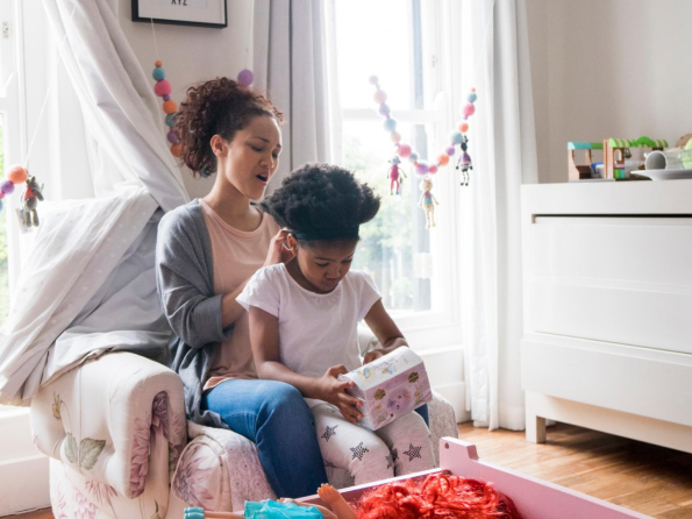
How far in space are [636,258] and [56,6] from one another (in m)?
1.80

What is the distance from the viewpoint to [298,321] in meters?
1.58

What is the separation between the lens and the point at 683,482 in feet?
7.53

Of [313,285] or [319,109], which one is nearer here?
[313,285]

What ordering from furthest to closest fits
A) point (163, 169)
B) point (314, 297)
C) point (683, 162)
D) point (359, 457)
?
point (683, 162), point (163, 169), point (314, 297), point (359, 457)

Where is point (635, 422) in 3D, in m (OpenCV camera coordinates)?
(0.89, 0.50, 2.35)

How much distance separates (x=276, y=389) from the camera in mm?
1431

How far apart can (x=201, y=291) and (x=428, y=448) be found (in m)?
0.63

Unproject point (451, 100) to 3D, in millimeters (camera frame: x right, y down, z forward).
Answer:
(411, -618, 2965)

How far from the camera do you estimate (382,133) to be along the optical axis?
294cm

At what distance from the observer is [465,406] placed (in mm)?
2966

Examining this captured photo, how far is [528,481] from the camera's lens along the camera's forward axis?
1136 millimetres

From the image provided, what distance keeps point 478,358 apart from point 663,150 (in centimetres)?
98

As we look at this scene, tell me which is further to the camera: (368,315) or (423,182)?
(423,182)

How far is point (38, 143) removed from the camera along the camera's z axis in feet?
7.29

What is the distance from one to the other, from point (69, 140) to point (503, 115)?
5.00ft

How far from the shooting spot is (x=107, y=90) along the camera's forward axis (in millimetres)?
1986

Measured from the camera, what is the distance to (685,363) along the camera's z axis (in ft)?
7.12

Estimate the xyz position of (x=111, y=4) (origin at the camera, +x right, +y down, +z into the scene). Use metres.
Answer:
(-0.65, -0.71, 2.09)

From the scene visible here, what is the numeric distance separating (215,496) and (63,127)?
4.28 ft

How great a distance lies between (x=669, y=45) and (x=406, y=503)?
2323mm

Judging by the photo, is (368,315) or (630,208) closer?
(368,315)

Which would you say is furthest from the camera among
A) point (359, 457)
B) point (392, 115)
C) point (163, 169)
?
point (392, 115)
